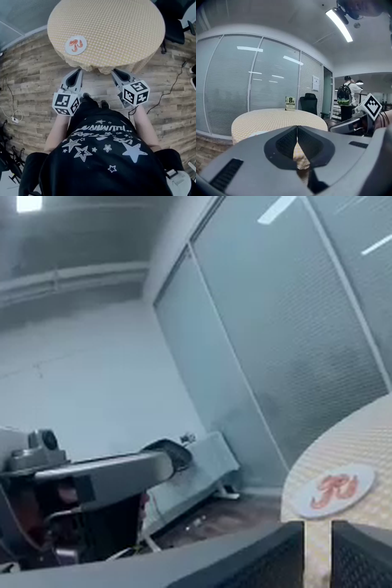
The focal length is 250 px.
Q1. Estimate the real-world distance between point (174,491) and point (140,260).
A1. 241 cm

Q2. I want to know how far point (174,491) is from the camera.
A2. Estimated at 233 cm.

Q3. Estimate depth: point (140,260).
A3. That's 287 cm.

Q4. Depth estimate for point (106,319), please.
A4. That's 296 cm.

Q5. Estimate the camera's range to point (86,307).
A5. Roughly 294 cm.

